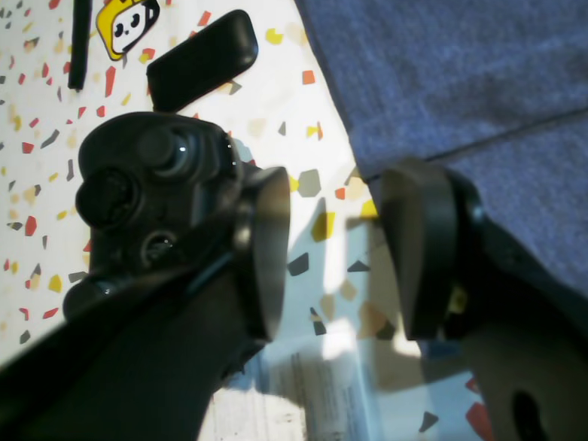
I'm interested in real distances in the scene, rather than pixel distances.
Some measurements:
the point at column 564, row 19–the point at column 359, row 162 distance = 0.097 m
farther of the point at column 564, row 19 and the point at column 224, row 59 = the point at column 224, row 59
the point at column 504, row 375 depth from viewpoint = 0.074 m
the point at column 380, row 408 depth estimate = 0.157 m
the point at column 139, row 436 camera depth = 0.068 m
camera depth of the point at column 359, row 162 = 0.180 m
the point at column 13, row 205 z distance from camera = 0.324 m
